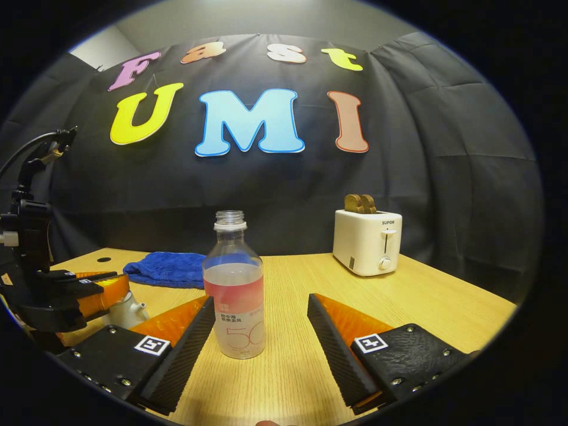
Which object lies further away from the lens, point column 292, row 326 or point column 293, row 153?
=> point column 293, row 153
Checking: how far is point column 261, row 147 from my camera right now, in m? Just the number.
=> 0.56
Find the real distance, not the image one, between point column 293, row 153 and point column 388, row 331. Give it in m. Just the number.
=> 0.58
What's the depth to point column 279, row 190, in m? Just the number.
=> 0.58
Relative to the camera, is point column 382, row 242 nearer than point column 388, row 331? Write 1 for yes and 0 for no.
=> 0
